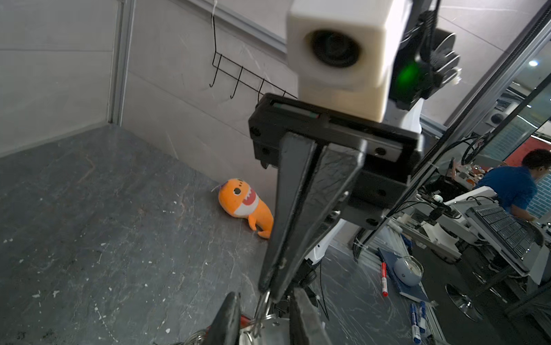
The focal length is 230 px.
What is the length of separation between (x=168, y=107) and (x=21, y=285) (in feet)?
1.996

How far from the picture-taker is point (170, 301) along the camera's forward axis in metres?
0.460

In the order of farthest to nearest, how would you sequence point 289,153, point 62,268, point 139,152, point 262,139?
point 139,152 → point 62,268 → point 262,139 → point 289,153

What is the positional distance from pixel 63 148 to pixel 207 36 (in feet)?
1.710

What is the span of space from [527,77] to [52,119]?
4.138 ft

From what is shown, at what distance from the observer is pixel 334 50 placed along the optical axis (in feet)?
0.281

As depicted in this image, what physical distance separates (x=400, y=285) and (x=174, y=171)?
34.05 inches

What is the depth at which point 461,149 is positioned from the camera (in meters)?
0.660

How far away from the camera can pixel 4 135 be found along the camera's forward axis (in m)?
0.541

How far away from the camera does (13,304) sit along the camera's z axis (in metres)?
0.350

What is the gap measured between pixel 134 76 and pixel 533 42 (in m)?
1.119

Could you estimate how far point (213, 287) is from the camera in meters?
0.525

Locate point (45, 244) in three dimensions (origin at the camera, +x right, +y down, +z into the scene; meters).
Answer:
(-0.457, 0.133, 0.433)

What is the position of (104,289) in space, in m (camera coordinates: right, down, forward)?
(-0.328, 0.208, 0.423)

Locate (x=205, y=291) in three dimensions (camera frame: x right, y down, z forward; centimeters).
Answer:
(-15.9, 24.8, 50.9)

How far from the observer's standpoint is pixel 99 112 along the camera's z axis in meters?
0.787

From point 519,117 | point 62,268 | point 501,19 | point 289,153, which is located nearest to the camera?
point 289,153

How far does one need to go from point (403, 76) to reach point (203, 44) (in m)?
0.675

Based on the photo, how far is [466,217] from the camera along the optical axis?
0.564 metres

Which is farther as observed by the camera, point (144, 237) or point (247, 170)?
point (247, 170)

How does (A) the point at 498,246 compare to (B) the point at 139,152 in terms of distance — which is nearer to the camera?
(A) the point at 498,246

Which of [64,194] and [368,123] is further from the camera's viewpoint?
[64,194]

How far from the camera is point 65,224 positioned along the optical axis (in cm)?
47.9
